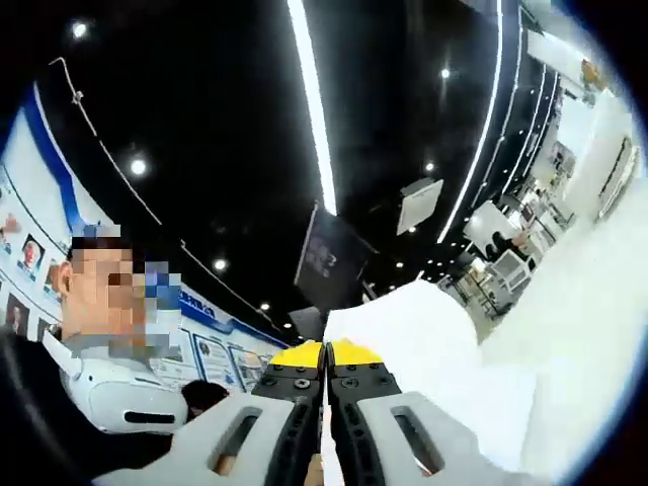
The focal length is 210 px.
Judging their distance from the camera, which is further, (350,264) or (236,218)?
(236,218)

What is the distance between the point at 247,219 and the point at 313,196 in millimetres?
880

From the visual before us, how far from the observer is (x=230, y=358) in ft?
7.515

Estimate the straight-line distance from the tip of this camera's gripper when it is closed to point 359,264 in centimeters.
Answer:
73.2

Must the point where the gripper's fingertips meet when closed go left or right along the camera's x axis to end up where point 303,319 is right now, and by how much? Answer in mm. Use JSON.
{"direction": "left", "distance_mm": 192}

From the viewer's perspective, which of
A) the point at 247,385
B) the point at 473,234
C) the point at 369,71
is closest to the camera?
the point at 369,71

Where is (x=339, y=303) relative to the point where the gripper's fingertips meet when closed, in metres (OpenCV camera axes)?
(0.062, 0.231, 0.909)

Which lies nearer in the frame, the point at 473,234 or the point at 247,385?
the point at 247,385

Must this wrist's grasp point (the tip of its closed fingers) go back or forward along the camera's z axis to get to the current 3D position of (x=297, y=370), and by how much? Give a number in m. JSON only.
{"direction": "back", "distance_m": 0.048}

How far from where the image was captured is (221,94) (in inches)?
53.26

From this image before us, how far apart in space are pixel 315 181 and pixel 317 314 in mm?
1588

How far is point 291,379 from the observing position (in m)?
0.073

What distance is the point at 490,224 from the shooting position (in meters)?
4.387

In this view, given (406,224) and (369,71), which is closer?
(369,71)

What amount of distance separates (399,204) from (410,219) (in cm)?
43.4

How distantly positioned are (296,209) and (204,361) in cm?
213.1

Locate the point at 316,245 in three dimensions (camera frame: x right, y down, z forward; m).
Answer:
(-0.041, -0.002, 1.012)

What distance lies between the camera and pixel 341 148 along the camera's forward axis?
92.28 inches

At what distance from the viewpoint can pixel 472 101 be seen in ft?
7.624

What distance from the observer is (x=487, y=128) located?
2.670m

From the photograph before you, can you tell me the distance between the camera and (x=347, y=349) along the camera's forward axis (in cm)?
9.9

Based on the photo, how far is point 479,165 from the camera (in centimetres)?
363.3

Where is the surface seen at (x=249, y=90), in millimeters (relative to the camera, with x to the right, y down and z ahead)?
(-672, -1386, 1443)

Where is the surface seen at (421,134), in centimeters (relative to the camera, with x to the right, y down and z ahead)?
(141.6, -163.8, 258.5)

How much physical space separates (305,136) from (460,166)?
324.5 cm

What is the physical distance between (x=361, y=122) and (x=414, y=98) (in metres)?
0.867

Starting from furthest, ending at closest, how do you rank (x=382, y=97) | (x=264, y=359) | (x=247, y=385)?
1. (x=264, y=359)
2. (x=247, y=385)
3. (x=382, y=97)
